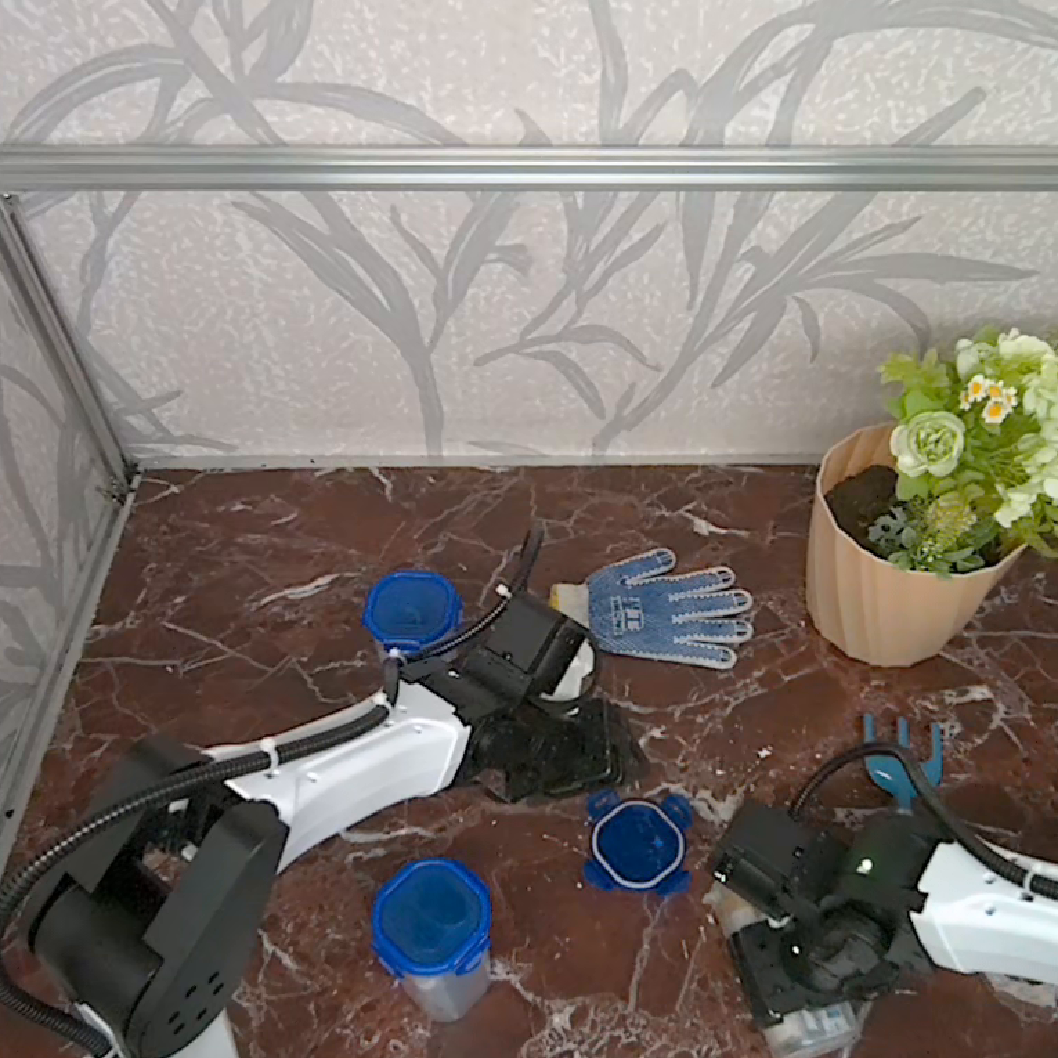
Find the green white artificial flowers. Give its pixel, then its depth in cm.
(999, 441), 87.3 cm
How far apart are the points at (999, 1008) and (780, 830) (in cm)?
33.3
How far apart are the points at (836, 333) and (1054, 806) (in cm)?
54.0
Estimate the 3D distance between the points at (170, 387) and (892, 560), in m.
0.82
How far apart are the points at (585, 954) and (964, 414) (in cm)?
56.1
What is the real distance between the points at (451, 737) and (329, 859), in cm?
36.0
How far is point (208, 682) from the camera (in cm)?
104.1
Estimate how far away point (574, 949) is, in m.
0.87
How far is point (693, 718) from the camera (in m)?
1.01
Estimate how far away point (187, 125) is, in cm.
94.9
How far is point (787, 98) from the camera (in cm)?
93.7
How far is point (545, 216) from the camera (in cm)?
102.8
